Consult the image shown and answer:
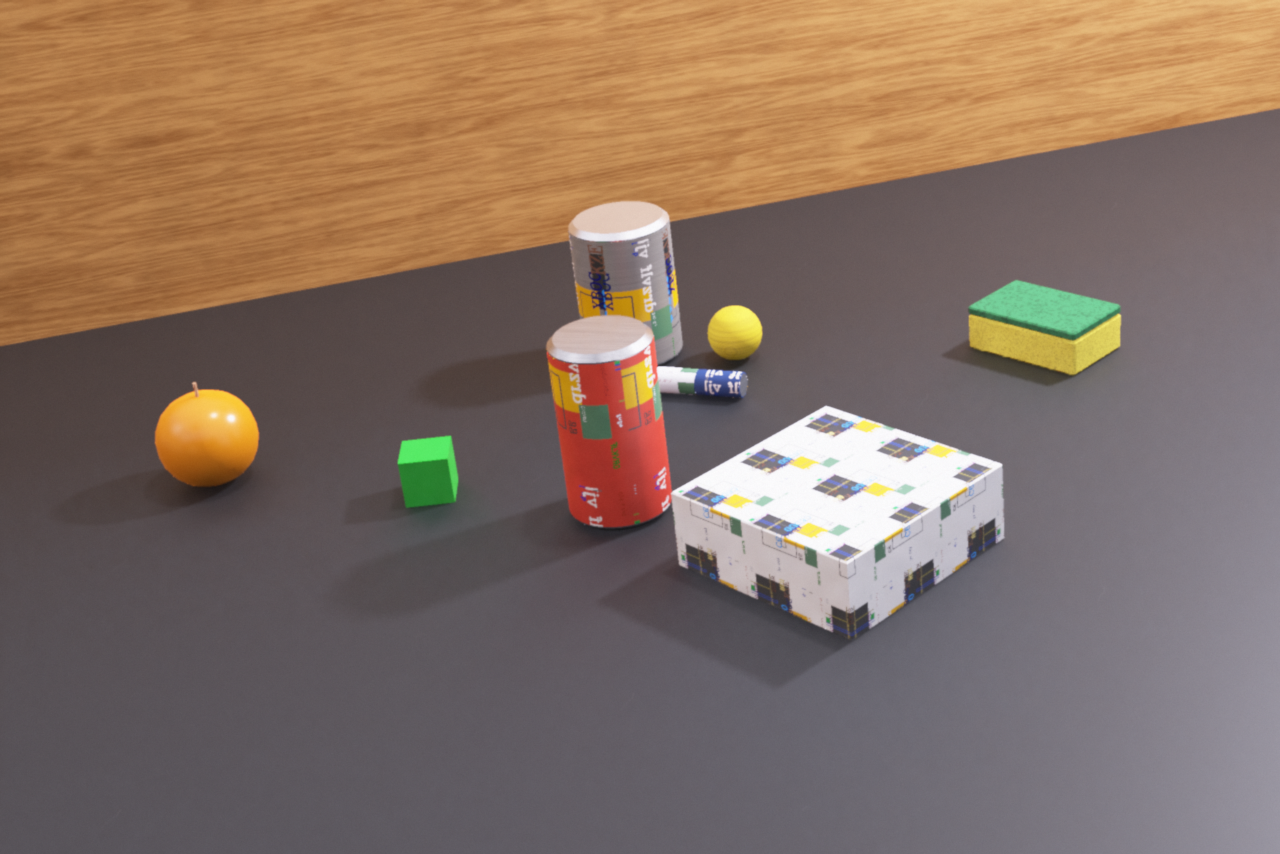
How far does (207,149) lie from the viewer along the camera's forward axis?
1574 mm

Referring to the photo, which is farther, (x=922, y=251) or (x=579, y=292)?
(x=922, y=251)

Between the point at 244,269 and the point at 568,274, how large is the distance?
0.934 ft

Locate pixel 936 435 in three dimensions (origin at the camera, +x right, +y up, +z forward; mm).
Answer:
(197, -6, 1249)

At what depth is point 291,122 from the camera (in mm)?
1581

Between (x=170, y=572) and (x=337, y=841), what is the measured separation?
0.323 m

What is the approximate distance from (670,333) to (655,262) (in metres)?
0.059

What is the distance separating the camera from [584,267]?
1362 mm

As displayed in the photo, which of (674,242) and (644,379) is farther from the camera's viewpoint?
(674,242)

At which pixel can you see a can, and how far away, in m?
[610,421], 1.143 m

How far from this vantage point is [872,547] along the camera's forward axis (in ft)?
3.382

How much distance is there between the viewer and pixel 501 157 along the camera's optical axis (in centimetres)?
163.6

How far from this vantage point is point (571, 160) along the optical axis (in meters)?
1.652

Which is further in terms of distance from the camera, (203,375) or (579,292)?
(203,375)

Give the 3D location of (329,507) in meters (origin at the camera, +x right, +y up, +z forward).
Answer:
(-0.206, -0.054, 1.251)

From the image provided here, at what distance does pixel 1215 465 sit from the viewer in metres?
1.172

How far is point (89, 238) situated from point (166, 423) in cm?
37.8

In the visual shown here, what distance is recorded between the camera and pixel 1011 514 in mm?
1146
